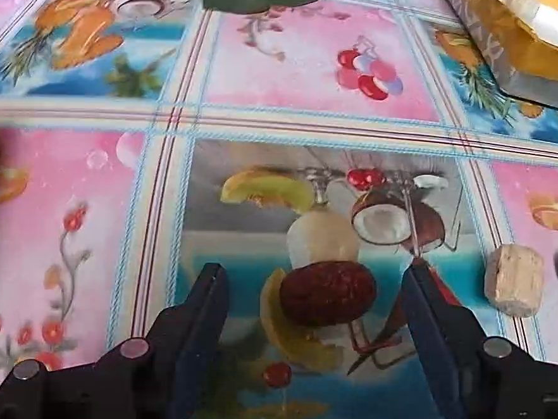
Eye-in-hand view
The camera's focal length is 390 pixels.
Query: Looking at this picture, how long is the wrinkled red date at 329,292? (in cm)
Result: Approx. 3.2 cm.
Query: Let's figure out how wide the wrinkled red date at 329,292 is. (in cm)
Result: Approx. 2.1 cm.
